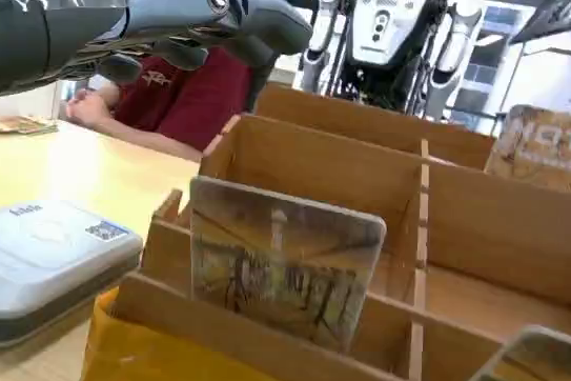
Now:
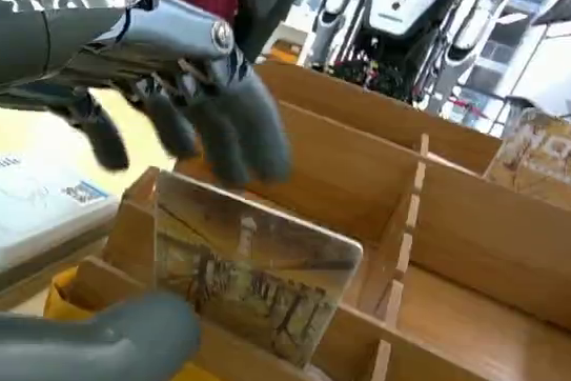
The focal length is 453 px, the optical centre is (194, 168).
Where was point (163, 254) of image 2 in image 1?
[199, 261]
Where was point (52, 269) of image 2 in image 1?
[83, 304]
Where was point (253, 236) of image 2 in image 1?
[284, 228]
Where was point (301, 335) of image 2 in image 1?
[338, 323]
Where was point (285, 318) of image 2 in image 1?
[321, 307]
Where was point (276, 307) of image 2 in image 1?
[311, 298]
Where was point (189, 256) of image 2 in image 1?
[225, 259]
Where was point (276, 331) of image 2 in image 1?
[313, 323]
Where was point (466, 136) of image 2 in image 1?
[462, 138]
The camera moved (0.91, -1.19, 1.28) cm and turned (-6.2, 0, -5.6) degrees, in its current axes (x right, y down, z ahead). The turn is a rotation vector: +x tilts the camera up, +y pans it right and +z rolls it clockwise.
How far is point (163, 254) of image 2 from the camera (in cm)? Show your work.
In image 1: (199, 261)
Lens distortion: small
With the camera's turn undone = (199, 261) rotated by (6.2, 0, 5.6) degrees = (192, 211)
Disparity in y = 211 - 254 = -43 px
Pixels from centre = 211 - 168 = 43 px
Depth = (focal length · move down - pixels from centre · move ahead) / disparity = (453 · (-1.19) - 43 · 1.28) / (-43) = (-539.07 - 55.04) / (-43) = -594.11 / (-43) = 13.8 cm
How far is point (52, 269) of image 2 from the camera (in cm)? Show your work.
In image 1: (83, 304)
Lens distortion: small
With the camera's turn undone = (83, 304) rotated by (6.2, 0, 5.6) degrees = (76, 241)
Disparity in y = 241 - 269 = -28 px
Pixels from centre = 241 - 168 = 73 px
Depth = (focal length · move down - pixels from centre · move ahead) / disparity = (453 · (-1.19) - 73 · 1.28) / (-28) = (-539.07 - 93.44) / (-28) = -632.51 / (-28) = 22.6 cm
